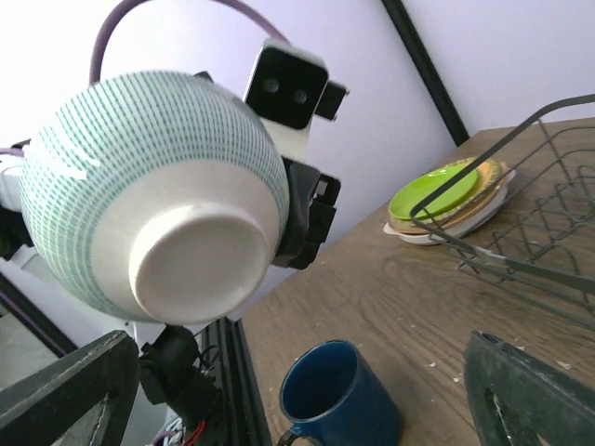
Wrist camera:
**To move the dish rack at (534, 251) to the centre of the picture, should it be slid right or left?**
left

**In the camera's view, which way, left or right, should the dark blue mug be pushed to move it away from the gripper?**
right

